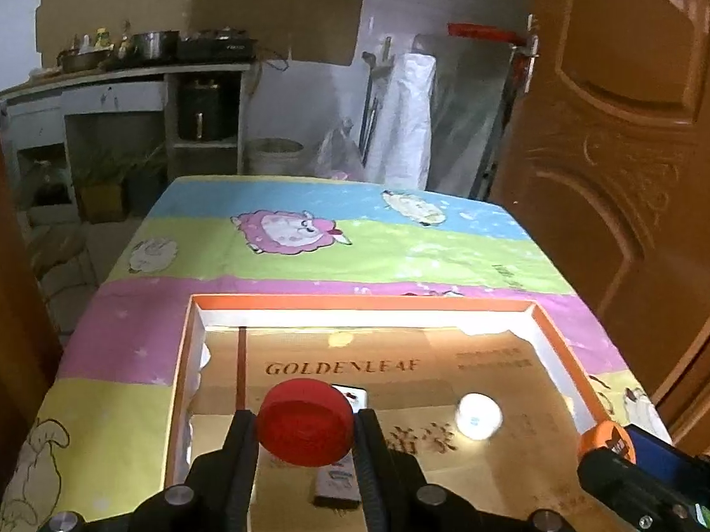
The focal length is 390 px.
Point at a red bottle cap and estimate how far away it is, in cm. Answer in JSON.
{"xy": [305, 422], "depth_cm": 11.1}
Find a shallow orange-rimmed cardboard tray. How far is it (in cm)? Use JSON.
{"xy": [362, 301], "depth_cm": 29.7}
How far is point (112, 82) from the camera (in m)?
1.259
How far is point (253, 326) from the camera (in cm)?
30.0
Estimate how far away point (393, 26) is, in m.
1.600
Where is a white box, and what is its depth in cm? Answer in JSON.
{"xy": [340, 480], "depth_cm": 19.6}
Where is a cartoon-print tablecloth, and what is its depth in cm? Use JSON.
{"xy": [342, 250], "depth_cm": 40.9}
